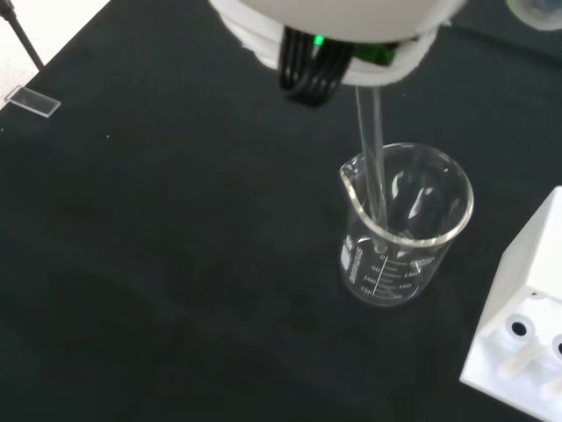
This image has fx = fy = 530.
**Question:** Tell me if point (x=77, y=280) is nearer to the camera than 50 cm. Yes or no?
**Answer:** yes

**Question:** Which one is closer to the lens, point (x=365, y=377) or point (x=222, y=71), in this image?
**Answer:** point (x=365, y=377)

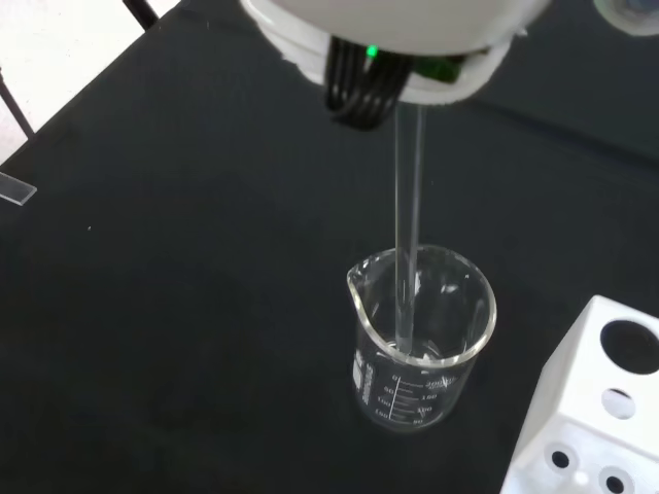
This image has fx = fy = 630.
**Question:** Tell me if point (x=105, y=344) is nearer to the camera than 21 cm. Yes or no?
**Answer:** no

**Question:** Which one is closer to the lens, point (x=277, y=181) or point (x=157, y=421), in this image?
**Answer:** point (x=157, y=421)

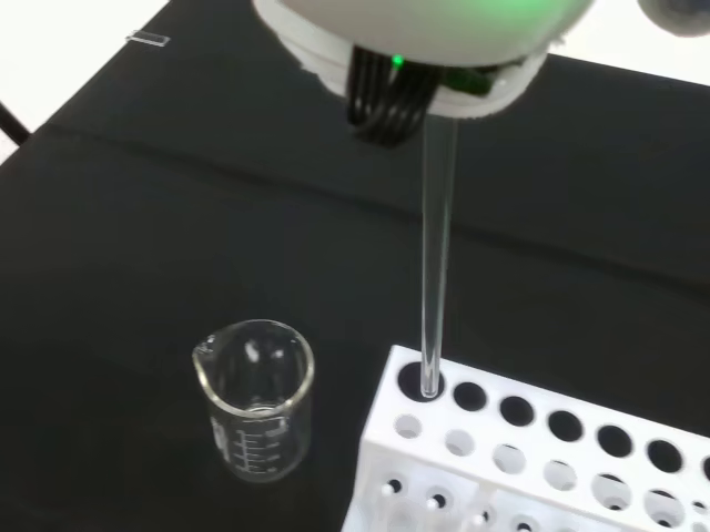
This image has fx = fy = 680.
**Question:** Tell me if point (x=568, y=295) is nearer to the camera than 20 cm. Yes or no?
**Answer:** no

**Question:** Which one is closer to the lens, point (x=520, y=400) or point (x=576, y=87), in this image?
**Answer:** point (x=520, y=400)

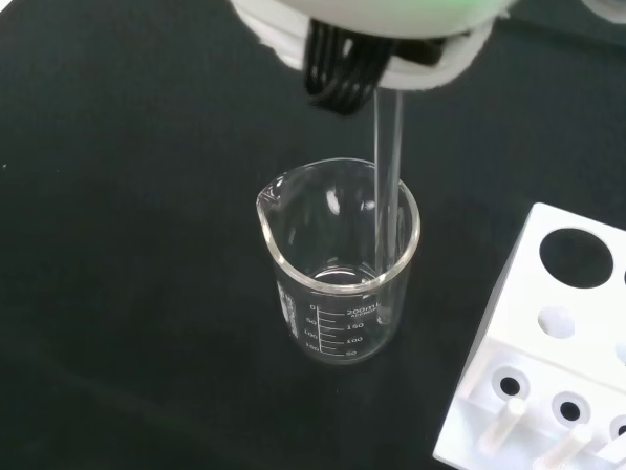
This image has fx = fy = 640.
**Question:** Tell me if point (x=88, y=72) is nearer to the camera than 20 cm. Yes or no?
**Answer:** no

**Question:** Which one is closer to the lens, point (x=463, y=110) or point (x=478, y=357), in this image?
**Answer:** point (x=478, y=357)

